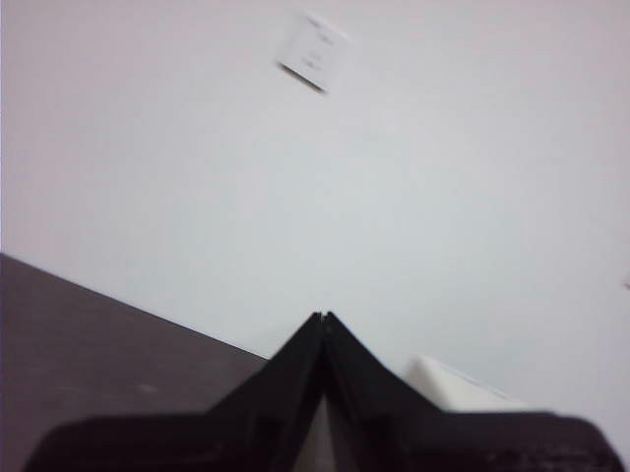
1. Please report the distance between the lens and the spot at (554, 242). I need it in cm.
87
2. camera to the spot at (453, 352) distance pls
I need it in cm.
90
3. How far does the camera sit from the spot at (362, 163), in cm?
77
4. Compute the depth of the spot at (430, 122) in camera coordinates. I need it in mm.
770
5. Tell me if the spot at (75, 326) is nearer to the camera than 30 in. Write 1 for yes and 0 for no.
1
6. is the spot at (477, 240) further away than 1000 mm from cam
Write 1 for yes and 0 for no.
0
